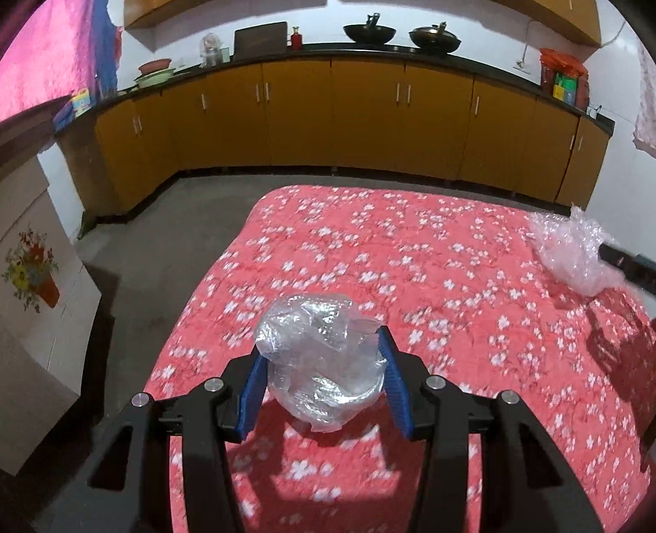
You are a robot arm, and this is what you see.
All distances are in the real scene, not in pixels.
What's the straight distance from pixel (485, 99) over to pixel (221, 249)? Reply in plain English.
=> The distance of pixel (485, 99) from pixel (221, 249) is about 154.4 centimetres.
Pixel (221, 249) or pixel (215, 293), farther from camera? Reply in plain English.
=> Between pixel (221, 249) and pixel (215, 293), the object deeper in the scene is pixel (221, 249).
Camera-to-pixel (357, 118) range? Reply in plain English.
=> Looking through the camera, pixel (357, 118) is about 123.3 centimetres away.
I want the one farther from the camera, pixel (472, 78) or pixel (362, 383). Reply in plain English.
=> Of pixel (472, 78) and pixel (362, 383), the camera is farther from pixel (472, 78).
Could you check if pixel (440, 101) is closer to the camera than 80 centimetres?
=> No.
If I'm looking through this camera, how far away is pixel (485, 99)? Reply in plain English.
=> The distance from the camera to pixel (485, 99) is 98.7 centimetres.
